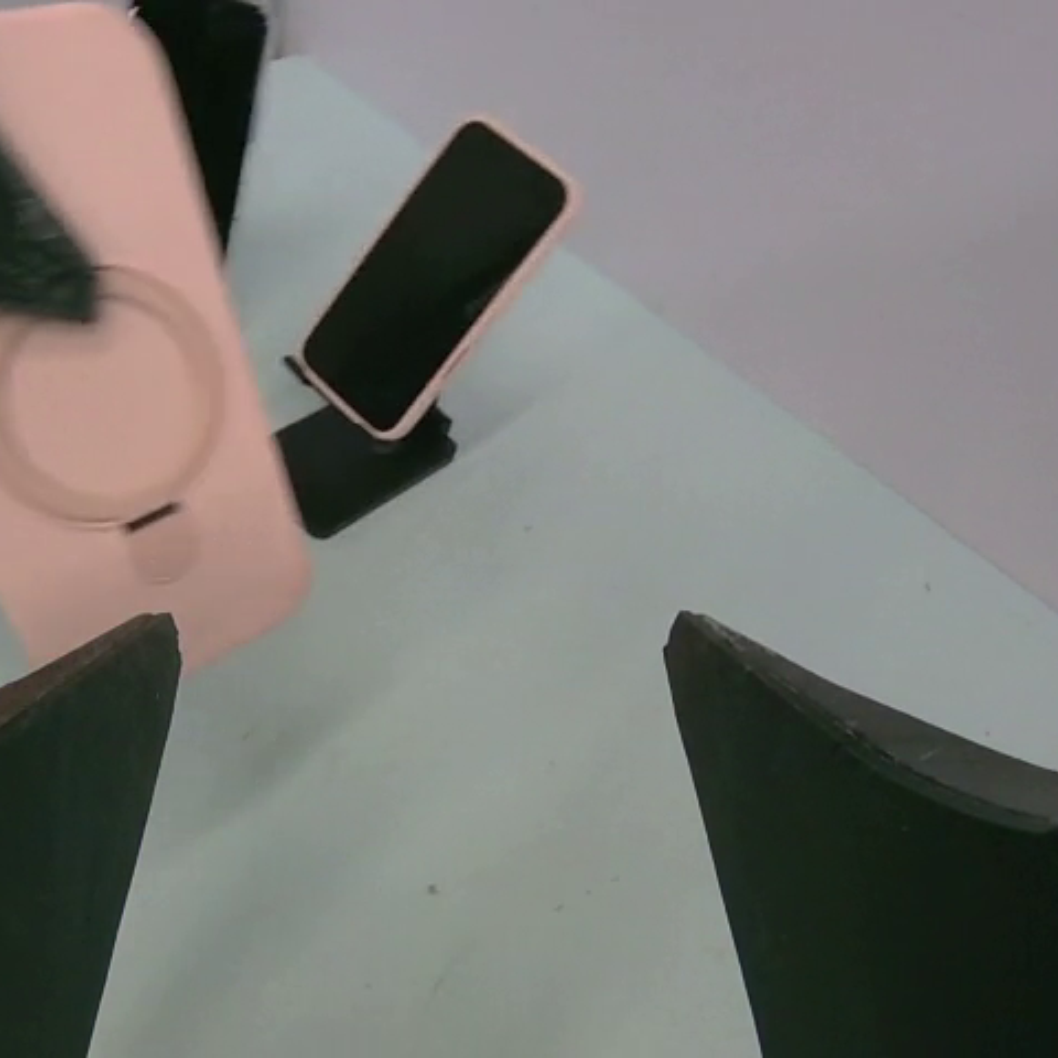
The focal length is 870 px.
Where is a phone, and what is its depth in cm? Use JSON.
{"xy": [488, 208], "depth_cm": 40.4}
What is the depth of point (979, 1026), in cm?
7.0
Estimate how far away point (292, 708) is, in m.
0.40
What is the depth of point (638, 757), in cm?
43.2
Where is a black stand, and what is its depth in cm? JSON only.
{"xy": [344, 472], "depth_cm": 48.7}
